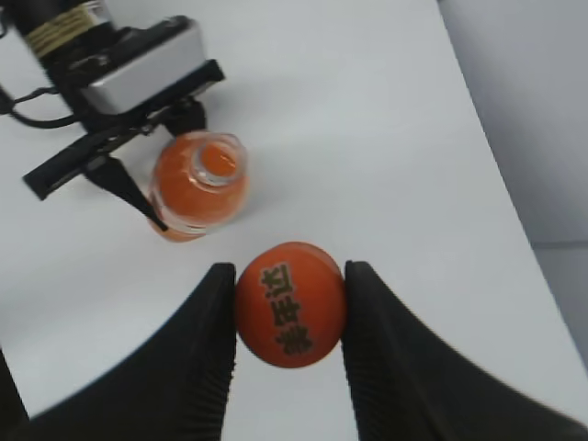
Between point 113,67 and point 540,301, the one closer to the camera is point 113,67.
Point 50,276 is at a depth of 411 millimetres.
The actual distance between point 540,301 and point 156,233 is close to 453 millimetres.
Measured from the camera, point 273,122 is 488 millimetres away.
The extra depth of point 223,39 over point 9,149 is 70 millimetres.
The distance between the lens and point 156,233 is 441 millimetres.
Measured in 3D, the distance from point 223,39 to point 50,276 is 291 millimetres.
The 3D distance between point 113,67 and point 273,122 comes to 244 millimetres.
